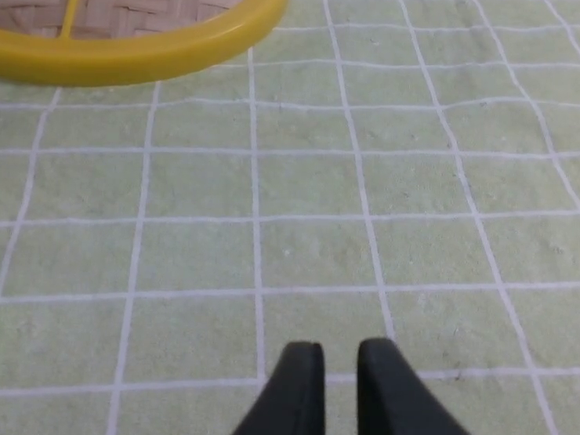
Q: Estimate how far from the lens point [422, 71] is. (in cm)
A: 38.7 cm from the camera.
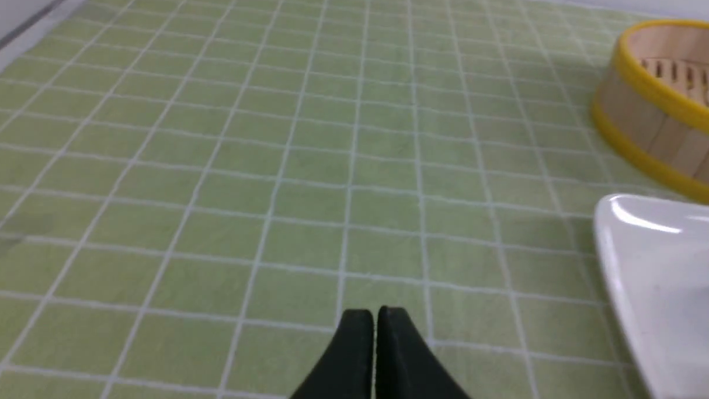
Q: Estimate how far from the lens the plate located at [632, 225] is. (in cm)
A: 33.4 cm from the camera.
